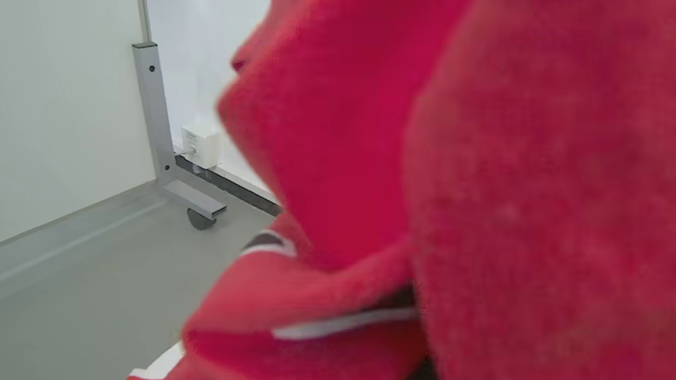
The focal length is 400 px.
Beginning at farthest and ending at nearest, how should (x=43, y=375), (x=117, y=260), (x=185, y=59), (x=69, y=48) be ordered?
(x=185, y=59) → (x=117, y=260) → (x=69, y=48) → (x=43, y=375)

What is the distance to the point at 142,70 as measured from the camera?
814 mm

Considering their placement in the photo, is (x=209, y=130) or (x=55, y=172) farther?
(x=209, y=130)

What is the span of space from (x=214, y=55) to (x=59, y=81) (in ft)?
1.002

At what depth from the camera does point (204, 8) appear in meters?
0.878

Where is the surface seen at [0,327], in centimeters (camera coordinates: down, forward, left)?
(23.3, 68.1, 56.8)

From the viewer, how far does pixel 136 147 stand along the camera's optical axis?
88.0 centimetres

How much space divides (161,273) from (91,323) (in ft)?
0.487

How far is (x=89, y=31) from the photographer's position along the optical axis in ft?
2.397

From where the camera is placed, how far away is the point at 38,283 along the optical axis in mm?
771

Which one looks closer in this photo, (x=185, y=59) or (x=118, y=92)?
(x=118, y=92)

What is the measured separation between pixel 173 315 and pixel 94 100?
42.8 centimetres

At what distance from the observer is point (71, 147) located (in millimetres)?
776

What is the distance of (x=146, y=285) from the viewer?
0.783 meters

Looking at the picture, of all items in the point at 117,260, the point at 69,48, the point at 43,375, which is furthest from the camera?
the point at 117,260

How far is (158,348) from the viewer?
659mm

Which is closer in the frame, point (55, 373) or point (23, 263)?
point (55, 373)

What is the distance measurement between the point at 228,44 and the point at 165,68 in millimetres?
250

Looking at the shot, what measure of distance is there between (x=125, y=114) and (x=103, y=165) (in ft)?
0.374

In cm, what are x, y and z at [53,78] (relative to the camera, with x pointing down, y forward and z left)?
(-18.9, 71.2, 48.2)

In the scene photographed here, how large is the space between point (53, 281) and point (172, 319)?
0.849 ft

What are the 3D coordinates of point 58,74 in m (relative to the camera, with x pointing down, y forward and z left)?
(-0.197, 0.718, 0.477)

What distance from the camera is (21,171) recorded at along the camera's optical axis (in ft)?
2.370
